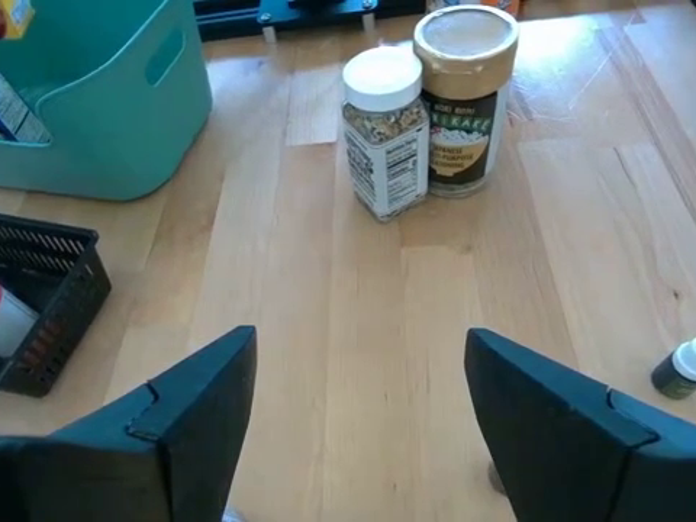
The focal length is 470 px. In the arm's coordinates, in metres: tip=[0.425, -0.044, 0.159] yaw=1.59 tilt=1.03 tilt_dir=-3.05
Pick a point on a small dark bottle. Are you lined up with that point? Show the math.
Small dark bottle: at (693, 364)
Where the gripper would land, going straight down: (381, 503)
Offset right in the picture ~ 0.153 m
Offset up in the picture ~ 0.046 m
Picture right, in the arm's axes = (cos(yaw), sin(yaw)) = (cos(1.59), sin(1.59)) = (-0.019, 1.000)
Picture up, in the arm's axes = (-sin(yaw), cos(yaw)) = (-1.000, -0.019)
Move = offset right * picture right + offset up * picture up = 0.153 * (-0.019, 1.000) + 0.046 * (-1.000, -0.019) = (-0.049, 0.152) m
Target = tip + move = (0.425, -0.044) + (-0.049, 0.152) = (0.376, 0.108) m
Distance to move = sqrt((-0.049)**2 + 0.152**2) = 0.160 m
Lined up (within 0.02 m)? 0.160 >= 0.02, so no
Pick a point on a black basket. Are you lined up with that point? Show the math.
Black basket: at (39, 254)
Where the gripper would land, going straight down: (381, 503)
Offset right in the picture ~ -0.232 m
Offset up in the picture ~ 0.166 m
Picture right, in the arm's axes = (cos(yaw), sin(yaw)) = (cos(1.59), sin(1.59)) = (-0.019, 1.000)
Picture up, in the arm's axes = (-sin(yaw), cos(yaw)) = (-1.000, -0.019)
Move = offset right * picture right + offset up * picture up = -0.232 * (-0.019, 1.000) + 0.166 * (-1.000, -0.019) = (-0.162, -0.235) m
Target = tip + move = (0.425, -0.044) + (-0.162, -0.235) = (0.263, -0.279) m
Distance to move = sqrt((-0.162)**2 + (-0.235)**2) = 0.285 m
Lined up (within 0.02 m)? 0.285 >= 0.02, so no
